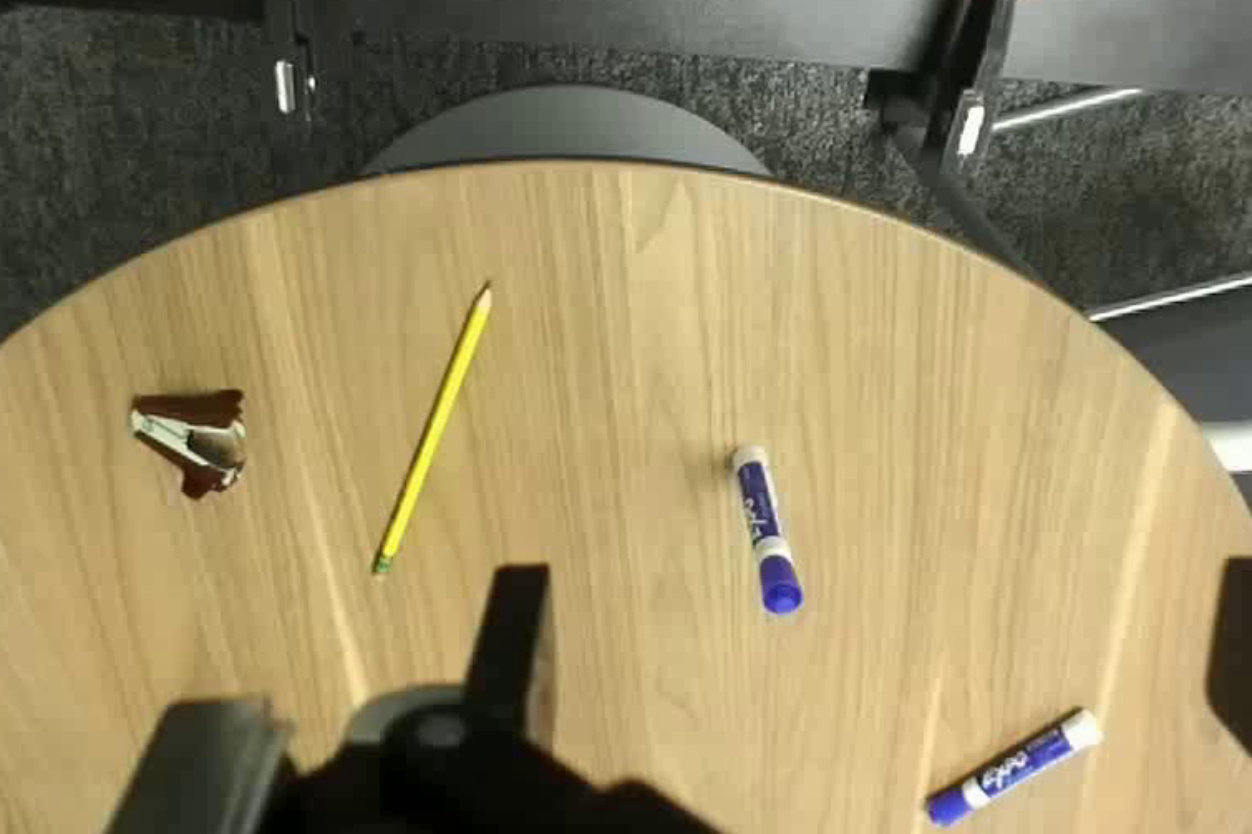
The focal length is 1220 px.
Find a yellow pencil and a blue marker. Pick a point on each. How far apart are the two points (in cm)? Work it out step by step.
Yellow pencil: at (483, 302), depth ≈ 58.6 cm
Blue marker: at (999, 775), depth ≈ 76.7 cm
Difference in the image plane ≈ 40.2 cm
Depth difference = 76.7 - 58.6 = 18.1 cm
Total distance = √(difference in the image plane² + depth difference²) = √(40.2² + 18.1²) = 44.1 cm
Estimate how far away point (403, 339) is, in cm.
59.4
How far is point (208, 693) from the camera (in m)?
0.698
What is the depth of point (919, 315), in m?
0.606
